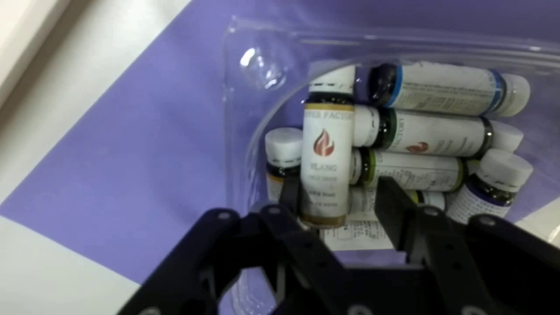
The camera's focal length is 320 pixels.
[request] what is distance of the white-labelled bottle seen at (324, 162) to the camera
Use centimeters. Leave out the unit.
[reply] 14.8
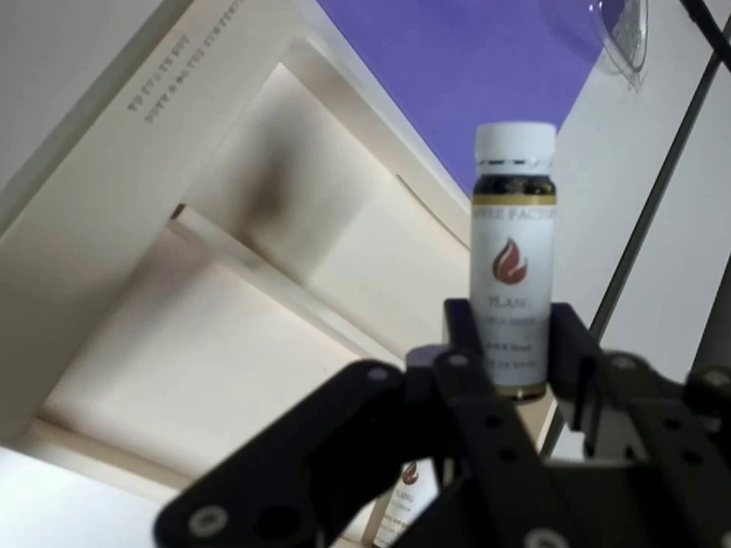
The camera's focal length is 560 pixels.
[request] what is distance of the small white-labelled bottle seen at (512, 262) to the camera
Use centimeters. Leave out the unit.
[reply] 14.8
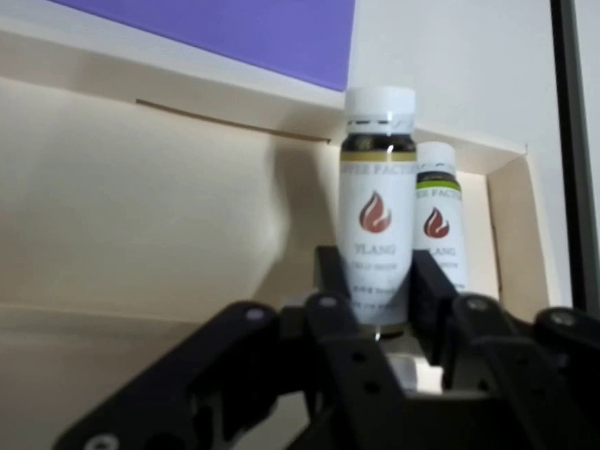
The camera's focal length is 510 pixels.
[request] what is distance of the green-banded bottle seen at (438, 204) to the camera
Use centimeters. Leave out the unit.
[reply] 21.1
